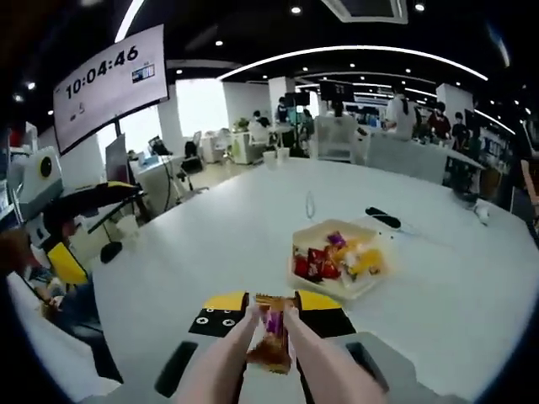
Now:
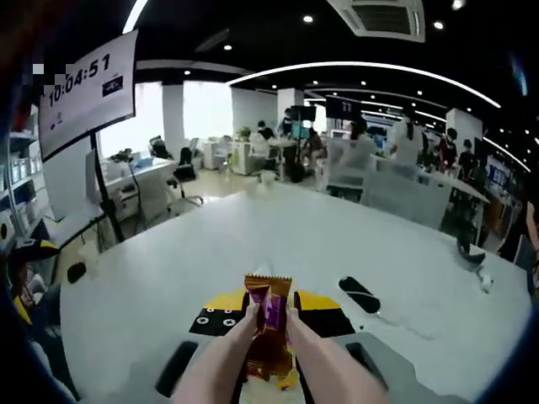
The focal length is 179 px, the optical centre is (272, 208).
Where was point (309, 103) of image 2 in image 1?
[300, 90]
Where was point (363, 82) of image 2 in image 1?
[352, 65]
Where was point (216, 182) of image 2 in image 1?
[219, 173]
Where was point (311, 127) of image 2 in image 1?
[305, 112]
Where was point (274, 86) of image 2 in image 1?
[264, 76]
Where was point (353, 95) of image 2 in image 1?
[343, 78]
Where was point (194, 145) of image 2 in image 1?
[198, 138]
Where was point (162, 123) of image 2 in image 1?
[159, 123]
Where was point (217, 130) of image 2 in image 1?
[213, 125]
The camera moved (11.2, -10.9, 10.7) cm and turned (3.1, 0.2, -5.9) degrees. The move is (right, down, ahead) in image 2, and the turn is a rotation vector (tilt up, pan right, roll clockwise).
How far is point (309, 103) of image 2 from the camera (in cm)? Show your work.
Match in image 1: (300, 90)
Lens distortion: too large to triangulate
Estimated depth ≈ 553.5 cm
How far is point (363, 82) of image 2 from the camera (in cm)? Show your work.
Match in image 1: (352, 65)
Lens distortion: too large to triangulate
Estimated depth ≈ 351.4 cm
